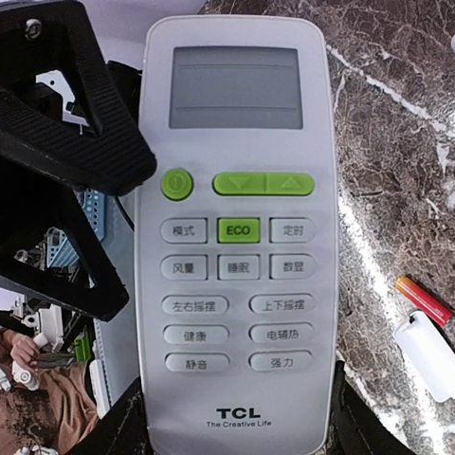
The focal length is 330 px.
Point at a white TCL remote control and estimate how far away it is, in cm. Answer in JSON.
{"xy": [238, 217], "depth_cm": 8.3}
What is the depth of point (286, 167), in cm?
8.4
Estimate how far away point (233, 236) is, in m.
0.08
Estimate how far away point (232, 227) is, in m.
0.08
